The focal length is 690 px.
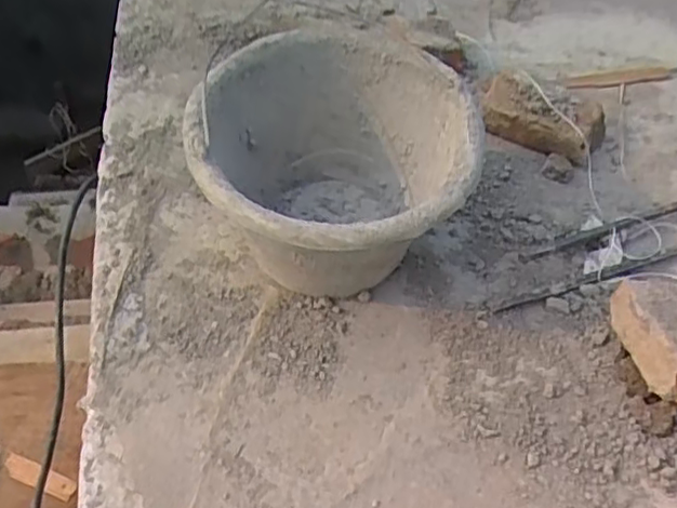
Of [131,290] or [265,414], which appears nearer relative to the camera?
[265,414]

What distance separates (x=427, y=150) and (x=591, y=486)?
13.31 inches

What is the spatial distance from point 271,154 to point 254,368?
0.808 feet

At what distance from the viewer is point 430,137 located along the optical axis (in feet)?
2.229

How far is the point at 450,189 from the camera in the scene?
0.553 metres

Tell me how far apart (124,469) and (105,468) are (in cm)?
1.6

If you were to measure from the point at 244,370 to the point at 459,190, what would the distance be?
246 millimetres

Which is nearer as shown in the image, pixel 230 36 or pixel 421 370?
pixel 421 370

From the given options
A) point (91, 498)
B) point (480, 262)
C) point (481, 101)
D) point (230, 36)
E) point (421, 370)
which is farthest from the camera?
point (230, 36)

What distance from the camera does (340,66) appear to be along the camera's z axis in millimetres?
719

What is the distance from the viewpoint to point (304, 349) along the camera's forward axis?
633mm

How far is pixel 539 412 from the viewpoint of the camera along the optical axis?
592 millimetres

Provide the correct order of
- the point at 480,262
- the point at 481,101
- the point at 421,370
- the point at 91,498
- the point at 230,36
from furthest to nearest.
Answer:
the point at 230,36 > the point at 481,101 > the point at 480,262 > the point at 421,370 > the point at 91,498

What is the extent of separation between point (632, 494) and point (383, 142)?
0.409 meters

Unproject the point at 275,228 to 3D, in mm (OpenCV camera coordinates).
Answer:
(-48, -19, 523)

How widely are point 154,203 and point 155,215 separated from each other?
19mm

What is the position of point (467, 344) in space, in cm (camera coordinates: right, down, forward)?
(11.8, 8.3, 63.2)

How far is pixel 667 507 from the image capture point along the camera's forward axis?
21.44 inches

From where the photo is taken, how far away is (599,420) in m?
0.587

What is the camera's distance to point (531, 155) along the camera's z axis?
80.0 centimetres

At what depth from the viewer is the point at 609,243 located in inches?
27.53

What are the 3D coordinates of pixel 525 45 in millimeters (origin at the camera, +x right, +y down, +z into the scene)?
(276, -308, 1018)

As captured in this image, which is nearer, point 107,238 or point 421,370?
point 421,370
